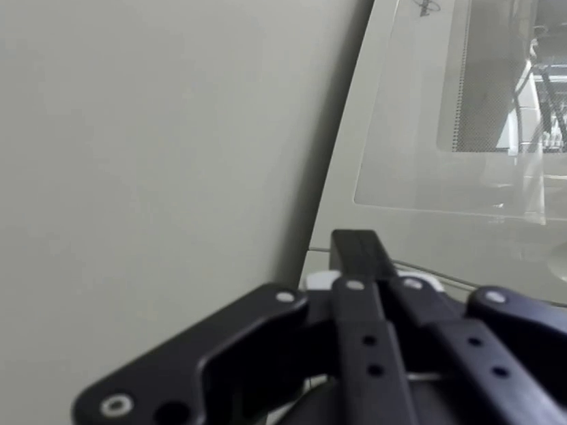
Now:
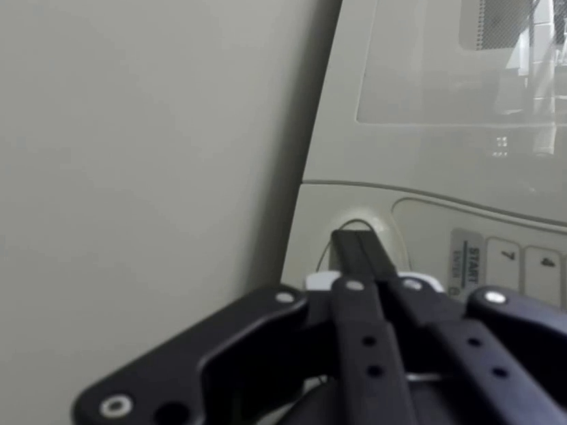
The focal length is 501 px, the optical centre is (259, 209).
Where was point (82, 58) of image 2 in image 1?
[169, 174]
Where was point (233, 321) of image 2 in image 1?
on the gripper
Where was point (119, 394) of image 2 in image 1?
on the gripper
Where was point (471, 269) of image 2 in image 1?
hidden
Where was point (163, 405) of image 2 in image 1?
on the gripper
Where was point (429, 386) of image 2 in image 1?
on the gripper
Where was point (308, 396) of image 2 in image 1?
on the gripper
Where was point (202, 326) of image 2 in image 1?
on the gripper
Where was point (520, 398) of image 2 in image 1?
on the gripper
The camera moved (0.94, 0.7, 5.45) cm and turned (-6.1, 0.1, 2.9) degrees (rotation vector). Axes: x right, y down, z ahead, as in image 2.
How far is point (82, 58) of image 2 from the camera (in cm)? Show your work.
Match in image 1: (169, 174)
Lens distortion: small
Corrected for the turn = (169, 174) rotated by (6.1, -0.1, -2.9) degrees = (164, 125)
Parallax in x = 164 − 82 = 82 px
Pixels from centre = 164 − 259 = -95 px
Depth = (focal length × move right − pixels from centre × move ahead) ÷ parallax = (501 × 0.94 − (-95) × 5.45) ÷ 82 = (470.94 − (-517.75)) ÷ 82 = 988.69 ÷ 82 = 12.1 cm
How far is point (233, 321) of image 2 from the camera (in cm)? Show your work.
Match in image 1: it moves with the camera, so can't triangulate
Depth by eye ≈ 10.9 cm
